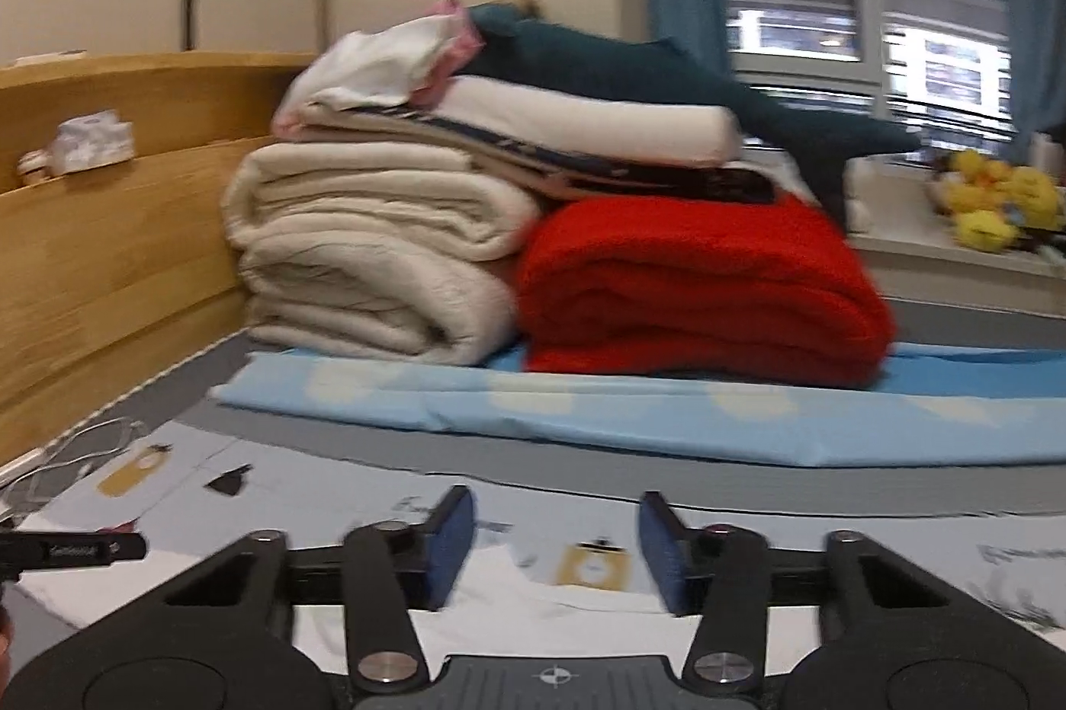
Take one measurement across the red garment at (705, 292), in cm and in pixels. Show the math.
Actual size ≈ 24.3 cm
Edges: (702, 370), (710, 201)
Size in pixels = √((710 - 702)² + (370 - 201)²) = 169 px
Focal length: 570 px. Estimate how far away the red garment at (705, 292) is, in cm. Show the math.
Depth = focal length · actual size / size in pixels = 570 · 24.3 / 169 = 82.0 cm
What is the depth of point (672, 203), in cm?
79.5
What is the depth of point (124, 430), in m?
0.70
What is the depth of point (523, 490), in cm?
59.8
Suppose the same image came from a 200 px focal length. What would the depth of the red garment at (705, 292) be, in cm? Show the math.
Depth = focal length · actual size / size in pixels = 200 · 24.3 / 169 = 28.8 cm
